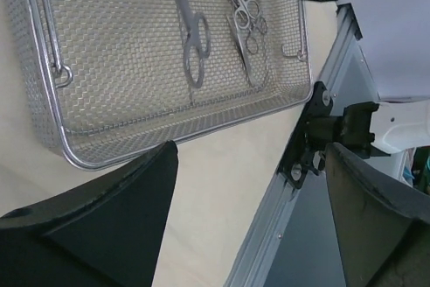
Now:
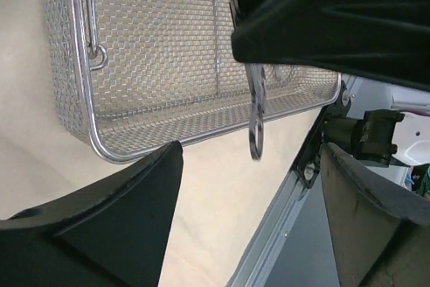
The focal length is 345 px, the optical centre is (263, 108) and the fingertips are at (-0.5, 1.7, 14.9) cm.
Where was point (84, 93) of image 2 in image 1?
[52, 108]
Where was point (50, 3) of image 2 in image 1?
[17, 33]
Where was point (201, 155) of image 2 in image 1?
[182, 161]
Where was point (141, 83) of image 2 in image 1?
[114, 99]
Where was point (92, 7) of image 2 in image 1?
[52, 31]
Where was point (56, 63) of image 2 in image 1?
[28, 86]
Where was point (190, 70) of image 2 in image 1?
[162, 83]
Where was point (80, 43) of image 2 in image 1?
[44, 63]
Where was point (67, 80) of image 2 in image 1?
[40, 100]
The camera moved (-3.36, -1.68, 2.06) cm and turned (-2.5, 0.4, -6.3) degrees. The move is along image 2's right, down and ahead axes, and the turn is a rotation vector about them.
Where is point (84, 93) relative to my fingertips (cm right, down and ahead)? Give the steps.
In image 1: (52, 108)
Lens distortion: small
Without the rotation = (52, 108) rotated by (2.5, -0.4, 6.3) degrees = (50, 69)
Disparity in x = 50 - 84 = -34 px
Pixels from centre = 50 - 263 = -213 px
Depth = (focal length * move right - pixels from centre * move ahead) / disparity = (345 * (-3.36) - (-213) * 2.06) / (-34) = (-1159.2 - (-438.78)) / (-34) = -720.42 / (-34) = 21.2 cm
Right of the camera = (x - centre x) * depth / focal length = (84 - 263) * 21.2 / 345 = -11.0 cm
Down from the camera = (y - centre y) * depth / focal length = (93 - 108) * 21.2 / 345 = -0.9 cm
Offset = (right, down, depth) - fingertips = (-11.0, -0.9, 21.2) - (-0.5, 1.7, 14.9) = (-10.5, -2.6, 6.3) cm
Would closing now pinch that exact spot? no
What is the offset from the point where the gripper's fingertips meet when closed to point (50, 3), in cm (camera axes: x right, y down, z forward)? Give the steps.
In image 1: (17, 33)
Lens distortion: small
Without the rotation = (17, 33) rotated by (2.5, -0.4, 6.3) degrees = (21, -11)
Disparity in x = 21 - 50 = -29 px
Pixels from centre = 21 - 263 = -242 px
Depth = (focal length * move right - pixels from centre * move ahead) / disparity = (345 * (-3.36) - (-242) * 2.06) / (-29) = (-1159.2 - (-498.52)) / (-29) = -660.68 / (-29) = 22.8 cm
Right of the camera ≈ -14.3 cm
Down from the camera ≈ -7.0 cm
Offset = (right, down, depth) - fingertips = (-14.3, -7.0, 22.8) - (-0.5, 1.7, 14.9) = (-13.8, -8.7, 7.9) cm
Would closing now pinch that exact spot? no
